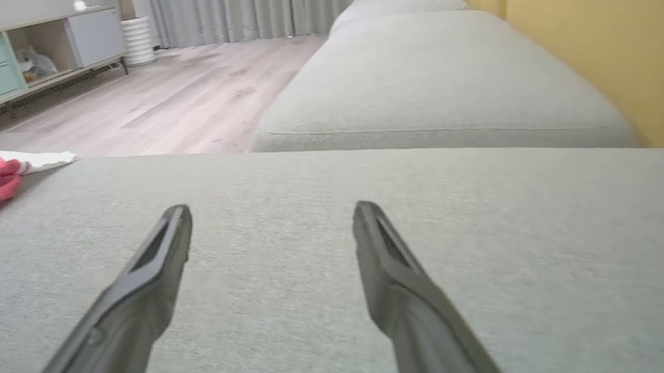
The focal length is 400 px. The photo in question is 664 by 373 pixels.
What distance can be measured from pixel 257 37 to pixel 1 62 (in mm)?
2192

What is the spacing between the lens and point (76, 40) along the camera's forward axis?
2315 millimetres

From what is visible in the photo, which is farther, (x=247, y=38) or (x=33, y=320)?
(x=247, y=38)

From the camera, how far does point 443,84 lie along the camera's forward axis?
680 mm

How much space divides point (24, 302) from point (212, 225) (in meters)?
0.14

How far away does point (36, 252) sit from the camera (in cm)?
29.9

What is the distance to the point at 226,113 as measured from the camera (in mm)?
1806

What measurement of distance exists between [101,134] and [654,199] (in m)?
1.90

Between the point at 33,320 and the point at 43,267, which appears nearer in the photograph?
the point at 33,320

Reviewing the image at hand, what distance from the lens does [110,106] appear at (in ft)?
6.87

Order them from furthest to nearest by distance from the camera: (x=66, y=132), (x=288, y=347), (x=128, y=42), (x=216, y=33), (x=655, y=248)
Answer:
(x=216, y=33)
(x=128, y=42)
(x=66, y=132)
(x=655, y=248)
(x=288, y=347)

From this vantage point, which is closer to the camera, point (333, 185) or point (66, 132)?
point (333, 185)

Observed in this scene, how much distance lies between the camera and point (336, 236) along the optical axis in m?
0.30

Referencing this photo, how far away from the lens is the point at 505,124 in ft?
1.93

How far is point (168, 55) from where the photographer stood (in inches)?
132.80

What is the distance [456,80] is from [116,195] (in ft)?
1.81

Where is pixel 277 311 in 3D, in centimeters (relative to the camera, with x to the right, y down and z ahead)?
(-3.3, 7.5, 23.7)

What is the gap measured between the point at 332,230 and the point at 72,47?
2.76 metres

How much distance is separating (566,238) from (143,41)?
344.5 centimetres

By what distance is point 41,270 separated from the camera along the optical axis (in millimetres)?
279

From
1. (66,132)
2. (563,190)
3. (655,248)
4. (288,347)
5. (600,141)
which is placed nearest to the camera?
(288,347)

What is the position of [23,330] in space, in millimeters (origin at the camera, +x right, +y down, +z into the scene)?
(-198, 94, 230)

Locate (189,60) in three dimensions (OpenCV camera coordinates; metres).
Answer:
(-1.129, -1.004, 3.062)
